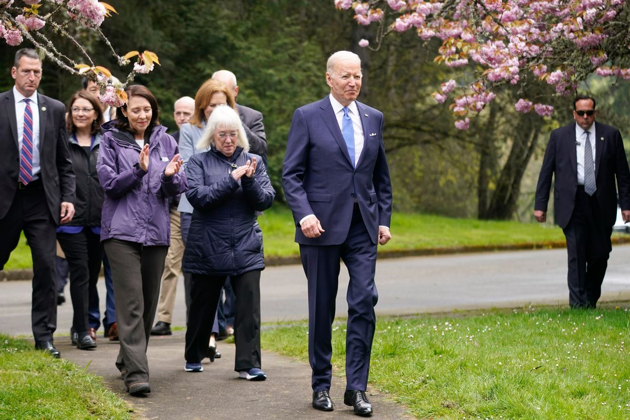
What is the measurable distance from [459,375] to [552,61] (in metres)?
6.83

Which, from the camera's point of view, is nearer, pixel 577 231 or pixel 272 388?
pixel 272 388

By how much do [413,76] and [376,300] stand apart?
4420 centimetres

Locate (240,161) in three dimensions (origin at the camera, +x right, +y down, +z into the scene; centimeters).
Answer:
(-56, -37, 1413)

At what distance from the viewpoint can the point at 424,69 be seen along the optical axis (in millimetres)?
54844

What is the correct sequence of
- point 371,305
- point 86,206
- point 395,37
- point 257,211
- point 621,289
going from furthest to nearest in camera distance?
1. point 395,37
2. point 621,289
3. point 86,206
4. point 257,211
5. point 371,305

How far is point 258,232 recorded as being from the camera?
551 inches

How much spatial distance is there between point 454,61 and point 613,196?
250 cm

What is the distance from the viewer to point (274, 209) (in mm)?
47812

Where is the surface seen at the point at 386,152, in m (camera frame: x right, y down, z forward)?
(2.21, -1.77, 57.94)

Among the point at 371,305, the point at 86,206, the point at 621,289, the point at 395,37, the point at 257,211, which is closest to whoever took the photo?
the point at 371,305

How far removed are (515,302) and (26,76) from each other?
32.8 ft

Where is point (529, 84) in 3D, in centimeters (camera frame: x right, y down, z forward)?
(236, -139, 2070)

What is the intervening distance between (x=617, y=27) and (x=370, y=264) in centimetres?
648

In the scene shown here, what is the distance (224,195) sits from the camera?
13.4 m

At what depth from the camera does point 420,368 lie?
13.1 meters

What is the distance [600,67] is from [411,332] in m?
4.42

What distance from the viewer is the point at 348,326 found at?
11758 mm

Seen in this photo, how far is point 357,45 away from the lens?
161ft

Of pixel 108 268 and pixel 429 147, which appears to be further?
pixel 429 147

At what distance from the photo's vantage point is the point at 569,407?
1073cm

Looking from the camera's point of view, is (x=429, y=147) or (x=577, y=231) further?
(x=429, y=147)

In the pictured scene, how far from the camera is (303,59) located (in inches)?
1898
